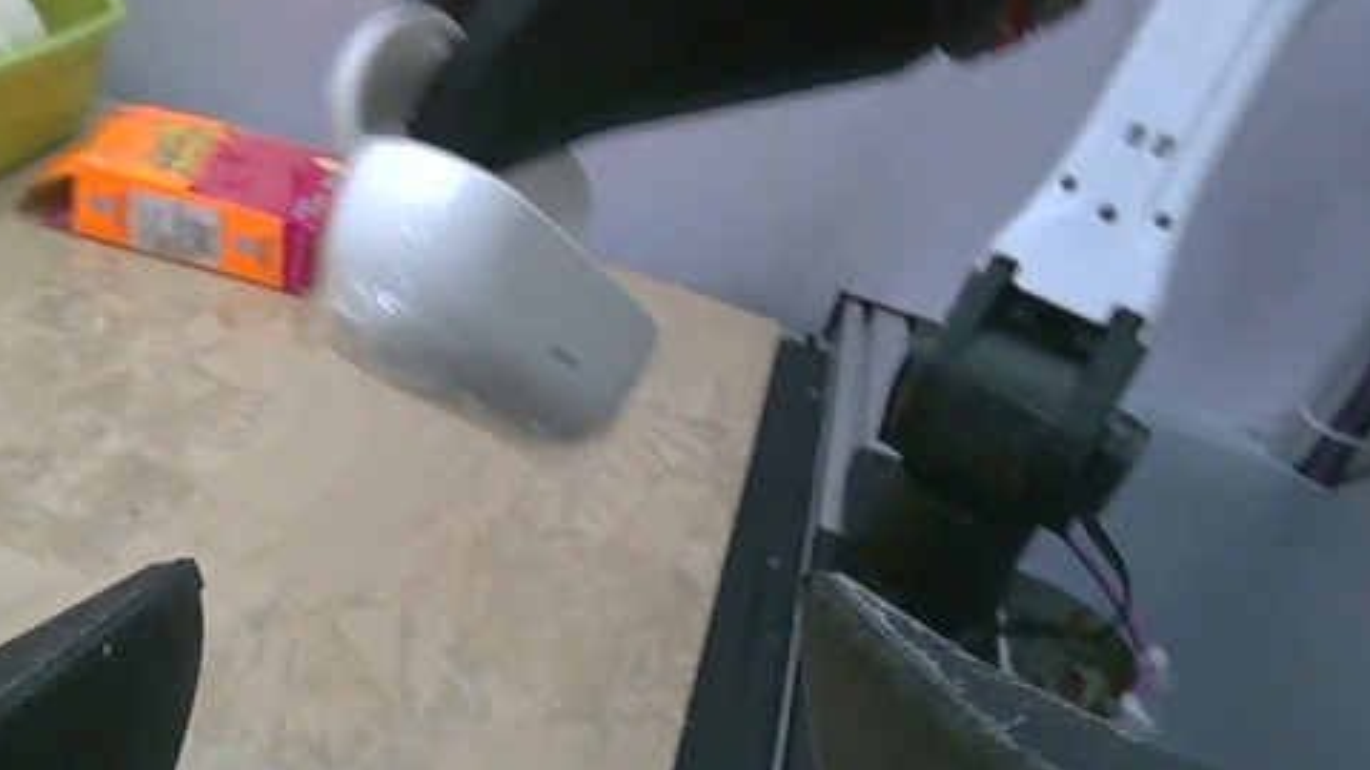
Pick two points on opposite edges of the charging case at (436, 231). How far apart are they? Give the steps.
Physical span: about 5.3 cm
Opposite edges: (336, 118), (605, 422)
Apparent span = sqrt((605 - 336)^2 + (422 - 118)^2) = 406 px
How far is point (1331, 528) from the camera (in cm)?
62.7
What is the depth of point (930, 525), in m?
0.450
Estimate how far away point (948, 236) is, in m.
0.697
